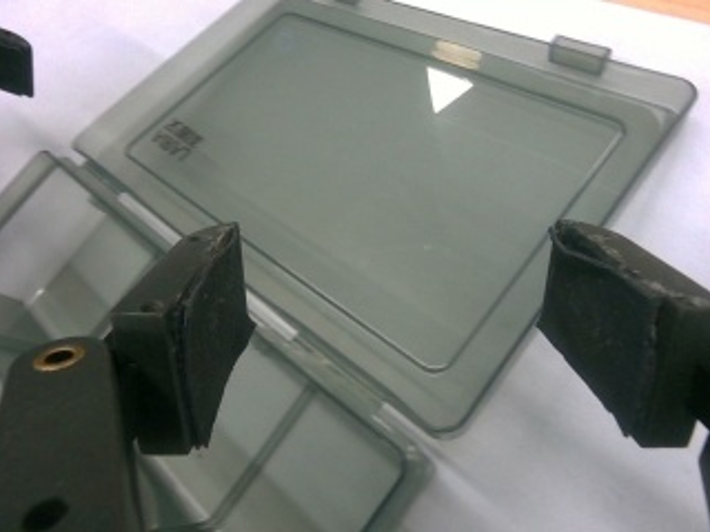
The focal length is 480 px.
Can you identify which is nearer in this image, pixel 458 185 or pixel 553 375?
pixel 553 375

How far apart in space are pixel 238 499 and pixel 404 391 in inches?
2.55

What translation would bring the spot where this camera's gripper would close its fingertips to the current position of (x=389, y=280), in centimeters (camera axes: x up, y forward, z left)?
(0.1, 5.8, -0.2)

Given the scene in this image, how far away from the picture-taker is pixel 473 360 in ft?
0.490

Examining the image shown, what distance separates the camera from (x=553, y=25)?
18.9 cm

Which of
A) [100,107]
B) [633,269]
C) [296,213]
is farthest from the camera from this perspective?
[100,107]

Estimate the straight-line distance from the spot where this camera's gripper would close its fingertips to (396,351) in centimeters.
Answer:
5.2

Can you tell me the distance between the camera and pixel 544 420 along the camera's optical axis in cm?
13.6

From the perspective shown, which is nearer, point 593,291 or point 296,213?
point 593,291

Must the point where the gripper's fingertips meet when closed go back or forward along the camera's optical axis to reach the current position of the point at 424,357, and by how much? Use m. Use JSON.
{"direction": "forward", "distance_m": 0.043}

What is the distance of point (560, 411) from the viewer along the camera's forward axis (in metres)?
0.136

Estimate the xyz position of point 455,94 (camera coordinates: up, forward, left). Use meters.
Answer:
(0.069, 0.192, -0.041)

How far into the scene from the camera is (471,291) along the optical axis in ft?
0.519

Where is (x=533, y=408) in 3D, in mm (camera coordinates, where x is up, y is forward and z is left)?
(-41, 139, -52)

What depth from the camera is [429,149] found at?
0.610 feet

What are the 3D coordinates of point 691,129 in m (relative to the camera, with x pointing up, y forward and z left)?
(0.045, 0.155, -0.110)

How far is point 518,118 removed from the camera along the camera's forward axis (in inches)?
7.00

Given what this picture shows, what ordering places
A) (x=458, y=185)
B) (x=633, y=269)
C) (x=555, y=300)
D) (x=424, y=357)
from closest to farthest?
(x=633, y=269), (x=555, y=300), (x=424, y=357), (x=458, y=185)

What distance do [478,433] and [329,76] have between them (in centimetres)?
16.5

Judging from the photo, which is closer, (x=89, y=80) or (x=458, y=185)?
(x=458, y=185)

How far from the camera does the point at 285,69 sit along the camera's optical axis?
0.764 feet

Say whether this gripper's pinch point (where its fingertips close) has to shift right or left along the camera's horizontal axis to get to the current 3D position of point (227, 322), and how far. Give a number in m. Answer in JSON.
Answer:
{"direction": "left", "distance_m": 0.034}

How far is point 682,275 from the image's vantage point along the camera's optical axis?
0.075 meters

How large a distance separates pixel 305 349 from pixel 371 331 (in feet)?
0.081

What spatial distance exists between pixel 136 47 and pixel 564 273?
288 mm

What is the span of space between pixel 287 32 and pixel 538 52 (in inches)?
4.91
